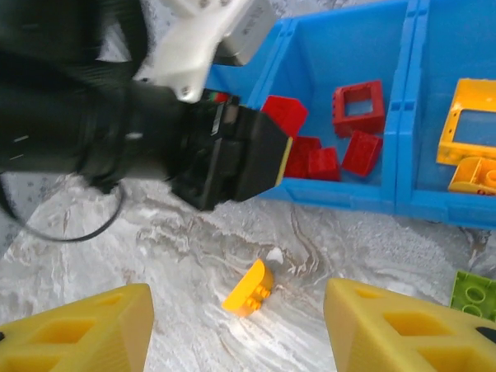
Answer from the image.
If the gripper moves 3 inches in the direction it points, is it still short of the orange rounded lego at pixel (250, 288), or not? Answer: yes
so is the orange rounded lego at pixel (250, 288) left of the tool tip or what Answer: no
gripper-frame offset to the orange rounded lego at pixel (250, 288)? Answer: right 0.6 inches, down 7.0 inches and forward 7.2 inches
